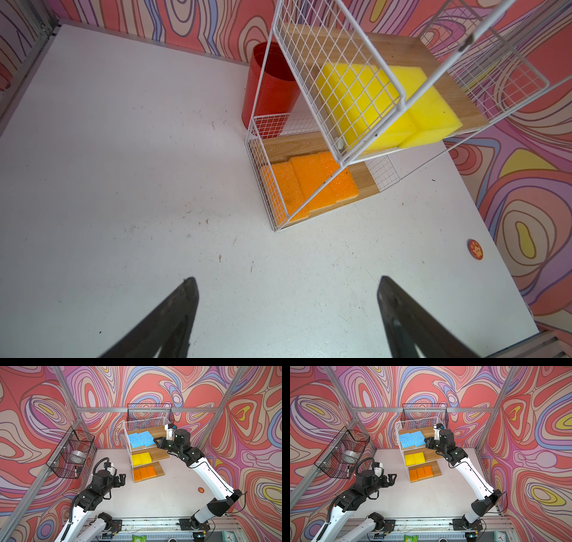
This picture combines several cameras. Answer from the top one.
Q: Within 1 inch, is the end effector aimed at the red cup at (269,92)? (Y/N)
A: N
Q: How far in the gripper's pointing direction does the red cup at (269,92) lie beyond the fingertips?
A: 12.9 inches
